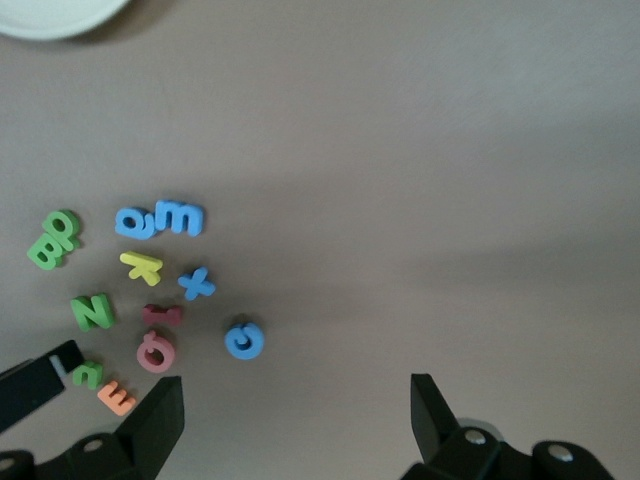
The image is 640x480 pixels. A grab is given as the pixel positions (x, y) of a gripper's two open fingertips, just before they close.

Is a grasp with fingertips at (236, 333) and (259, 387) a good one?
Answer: No

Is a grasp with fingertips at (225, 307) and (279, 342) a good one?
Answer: No

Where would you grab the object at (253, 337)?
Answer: [[216, 323], [272, 354]]

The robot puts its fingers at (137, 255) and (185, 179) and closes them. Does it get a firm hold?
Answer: No

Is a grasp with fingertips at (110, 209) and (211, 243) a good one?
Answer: Yes

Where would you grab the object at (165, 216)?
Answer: [[151, 182], [167, 252]]

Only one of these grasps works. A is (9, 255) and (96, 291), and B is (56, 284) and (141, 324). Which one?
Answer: B

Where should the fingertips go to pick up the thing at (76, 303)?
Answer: [[63, 280], [130, 338]]

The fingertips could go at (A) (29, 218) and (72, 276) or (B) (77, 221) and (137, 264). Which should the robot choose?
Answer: A

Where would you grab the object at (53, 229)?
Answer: [[33, 222], [88, 257]]

